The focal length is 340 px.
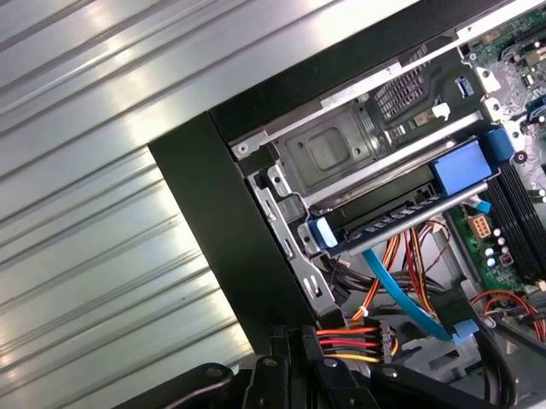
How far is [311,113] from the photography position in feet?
0.562

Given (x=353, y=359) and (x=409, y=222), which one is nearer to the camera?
(x=353, y=359)

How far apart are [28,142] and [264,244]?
0.317m

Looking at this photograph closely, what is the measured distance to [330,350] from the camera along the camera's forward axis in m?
0.163

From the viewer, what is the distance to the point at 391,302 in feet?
1.108

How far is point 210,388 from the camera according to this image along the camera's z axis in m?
0.094

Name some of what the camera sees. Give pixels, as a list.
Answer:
- blue cable (397, 290)

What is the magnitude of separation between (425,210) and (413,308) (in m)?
0.065

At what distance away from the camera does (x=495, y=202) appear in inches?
12.37

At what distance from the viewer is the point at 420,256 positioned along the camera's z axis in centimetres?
26.8

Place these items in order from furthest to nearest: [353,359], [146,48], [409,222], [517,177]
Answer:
[146,48], [517,177], [409,222], [353,359]

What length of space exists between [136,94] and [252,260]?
25.7 cm

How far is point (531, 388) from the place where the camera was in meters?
0.231

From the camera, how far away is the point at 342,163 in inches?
13.18

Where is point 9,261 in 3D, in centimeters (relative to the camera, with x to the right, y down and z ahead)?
(-27.6, 5.5, 35.0)

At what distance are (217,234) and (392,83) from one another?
0.194 m

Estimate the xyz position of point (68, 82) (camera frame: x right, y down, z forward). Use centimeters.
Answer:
(-20.8, -13.0, 34.0)

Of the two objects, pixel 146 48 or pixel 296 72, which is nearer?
pixel 296 72
